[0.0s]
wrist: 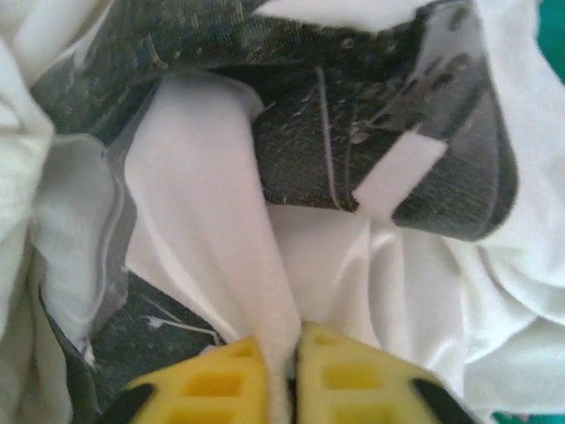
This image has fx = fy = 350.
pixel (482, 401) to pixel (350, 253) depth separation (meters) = 0.022
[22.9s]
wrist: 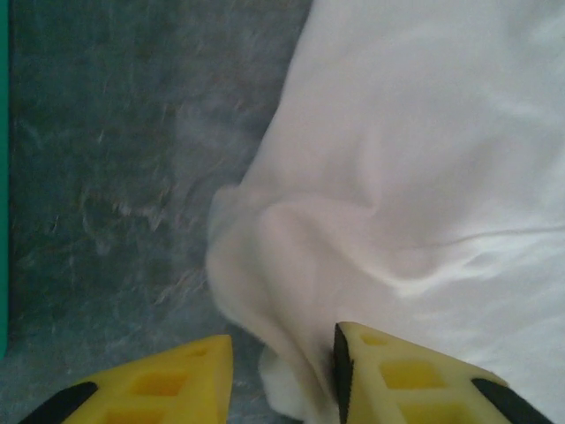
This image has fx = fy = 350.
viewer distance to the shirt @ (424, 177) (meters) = 0.145
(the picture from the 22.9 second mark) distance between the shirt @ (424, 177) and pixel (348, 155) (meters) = 0.033
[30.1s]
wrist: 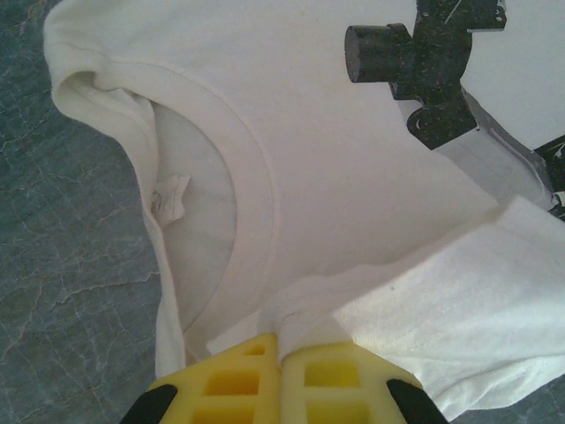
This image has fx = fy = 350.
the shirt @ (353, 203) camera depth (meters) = 0.204
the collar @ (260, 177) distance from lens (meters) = 0.206
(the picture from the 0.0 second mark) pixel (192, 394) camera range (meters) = 0.067
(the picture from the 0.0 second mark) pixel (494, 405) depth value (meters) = 0.126
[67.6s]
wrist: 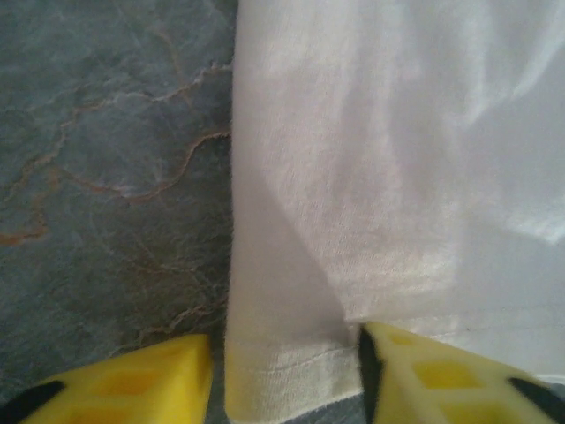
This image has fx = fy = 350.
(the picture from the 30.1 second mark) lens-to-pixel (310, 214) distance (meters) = 0.204
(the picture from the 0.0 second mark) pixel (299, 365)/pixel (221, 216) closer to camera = pixel (299, 365)
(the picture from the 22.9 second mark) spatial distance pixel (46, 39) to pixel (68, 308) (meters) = 0.113
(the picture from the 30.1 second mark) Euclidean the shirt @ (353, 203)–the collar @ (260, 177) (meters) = 0.057
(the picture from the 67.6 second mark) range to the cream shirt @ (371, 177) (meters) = 0.097
